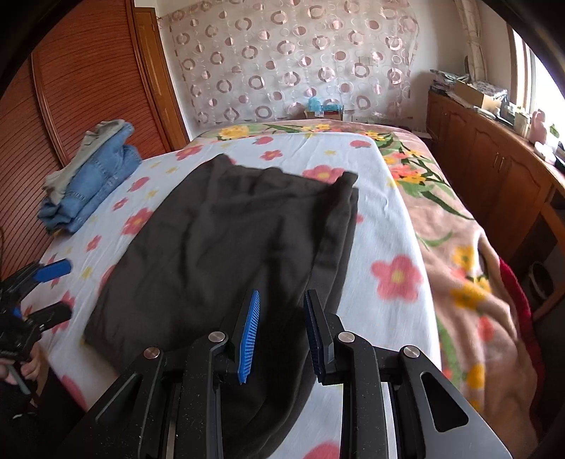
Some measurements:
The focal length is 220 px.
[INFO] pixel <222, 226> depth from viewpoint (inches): 8.1
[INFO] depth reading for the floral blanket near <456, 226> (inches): 19.6
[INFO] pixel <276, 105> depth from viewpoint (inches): 67.7
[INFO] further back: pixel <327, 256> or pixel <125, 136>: pixel <125, 136>
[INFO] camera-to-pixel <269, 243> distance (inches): 7.3
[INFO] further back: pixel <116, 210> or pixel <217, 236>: pixel <116, 210>
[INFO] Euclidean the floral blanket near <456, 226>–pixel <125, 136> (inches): 34.2
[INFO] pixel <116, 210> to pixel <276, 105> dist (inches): 73.4
